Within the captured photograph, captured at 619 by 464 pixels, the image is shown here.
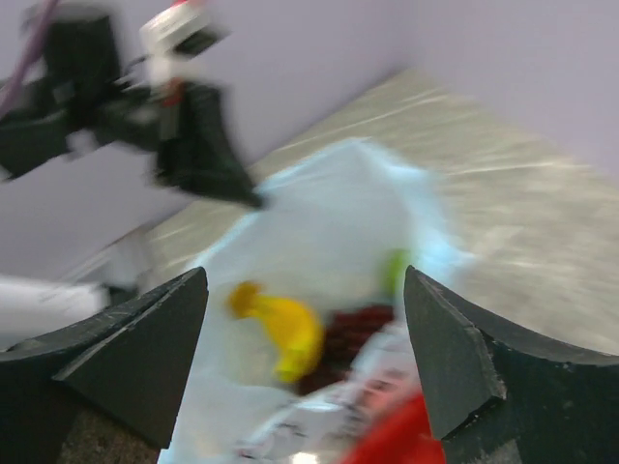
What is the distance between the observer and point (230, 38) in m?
0.686

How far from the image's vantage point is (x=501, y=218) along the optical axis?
60.5 centimetres

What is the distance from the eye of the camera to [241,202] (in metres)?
0.358

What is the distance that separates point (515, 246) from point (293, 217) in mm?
376

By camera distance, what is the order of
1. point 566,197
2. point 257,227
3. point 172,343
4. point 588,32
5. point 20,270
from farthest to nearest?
1. point 20,270
2. point 566,197
3. point 588,32
4. point 257,227
5. point 172,343

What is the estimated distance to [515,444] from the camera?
68 millimetres

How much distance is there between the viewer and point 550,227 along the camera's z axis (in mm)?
574

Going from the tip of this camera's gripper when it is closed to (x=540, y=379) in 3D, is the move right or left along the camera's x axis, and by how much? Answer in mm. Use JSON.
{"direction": "right", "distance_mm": 39}

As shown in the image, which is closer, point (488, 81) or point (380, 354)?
point (380, 354)

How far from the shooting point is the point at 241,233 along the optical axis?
0.361 m

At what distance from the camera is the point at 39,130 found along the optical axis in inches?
12.68

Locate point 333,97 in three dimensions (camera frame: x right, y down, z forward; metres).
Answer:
(0.037, -0.307, 0.878)

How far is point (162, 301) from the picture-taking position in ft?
0.349

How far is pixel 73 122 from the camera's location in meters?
0.348

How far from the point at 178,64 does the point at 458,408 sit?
32.7 cm

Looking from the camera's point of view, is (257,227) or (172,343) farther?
(257,227)

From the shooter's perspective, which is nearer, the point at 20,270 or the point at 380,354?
the point at 380,354

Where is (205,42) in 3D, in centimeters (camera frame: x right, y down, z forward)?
(-9.3, -15.6, 31.3)

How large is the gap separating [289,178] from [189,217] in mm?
518

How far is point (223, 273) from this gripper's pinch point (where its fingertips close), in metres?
0.220

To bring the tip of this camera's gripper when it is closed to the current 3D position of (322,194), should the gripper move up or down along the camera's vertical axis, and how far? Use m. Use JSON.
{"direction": "up", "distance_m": 0.053}

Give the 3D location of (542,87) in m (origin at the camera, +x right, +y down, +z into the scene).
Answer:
(0.359, -0.228, 0.600)

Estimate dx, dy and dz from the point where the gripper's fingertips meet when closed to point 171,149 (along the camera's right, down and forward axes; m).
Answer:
(-0.126, -0.091, 0.193)

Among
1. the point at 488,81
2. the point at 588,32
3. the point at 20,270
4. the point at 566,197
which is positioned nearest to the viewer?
the point at 588,32

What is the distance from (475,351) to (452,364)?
0.65 inches

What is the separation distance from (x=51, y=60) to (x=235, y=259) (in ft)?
0.748

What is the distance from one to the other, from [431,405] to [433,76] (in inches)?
33.26
